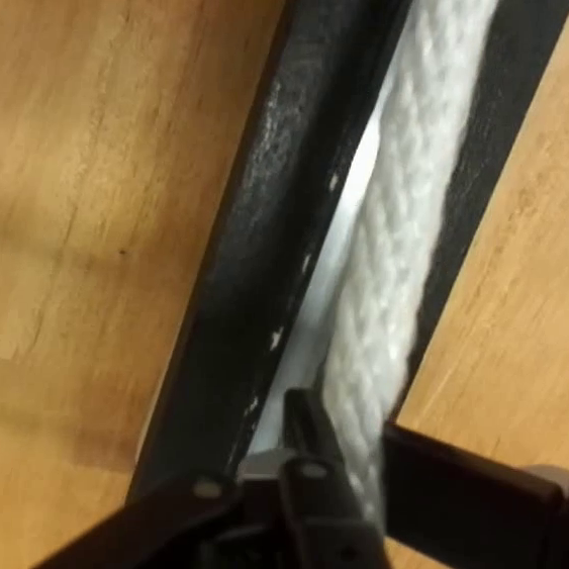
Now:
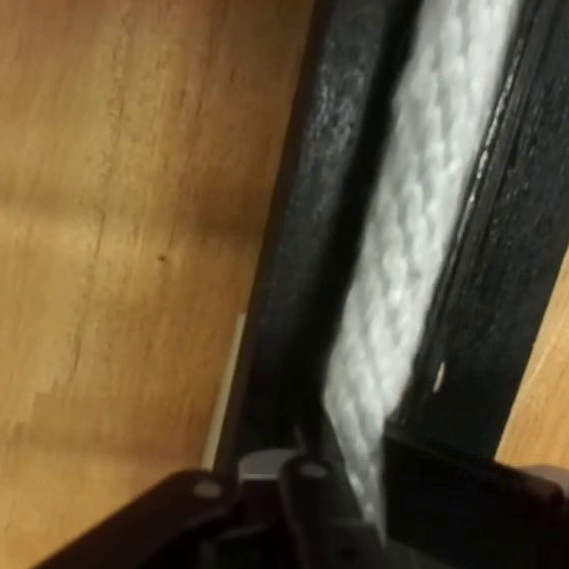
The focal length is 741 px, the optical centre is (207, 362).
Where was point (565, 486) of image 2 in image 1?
on the gripper
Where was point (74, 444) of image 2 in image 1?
[27, 408]
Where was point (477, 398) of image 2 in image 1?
hidden
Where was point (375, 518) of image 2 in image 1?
on the gripper
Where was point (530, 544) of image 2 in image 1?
on the gripper
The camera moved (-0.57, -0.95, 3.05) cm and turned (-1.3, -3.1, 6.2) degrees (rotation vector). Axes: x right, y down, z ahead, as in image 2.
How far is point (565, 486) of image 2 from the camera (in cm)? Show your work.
Same point in image 1: it moves with the camera, so can't triangulate
Depth by eye ≈ 12.6 cm
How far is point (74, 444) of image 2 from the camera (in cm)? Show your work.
Same point in image 1: (27, 408)
Lens distortion: small
Without the rotation = (27, 408) rotated by (1.3, 3.1, -6.2) degrees = (74, 408)
Disparity in y = 408 - 444 = -36 px
Pixels from centre = 408 - 362 = 46 px
Depth = (focal length * move down - pixels from centre * move ahead) / disparity = (741 * (-0.95) - 46 * 3.05) / (-36) = (-703.95 - 140.3) / (-36) = -844.25 / (-36) = 23.5 cm
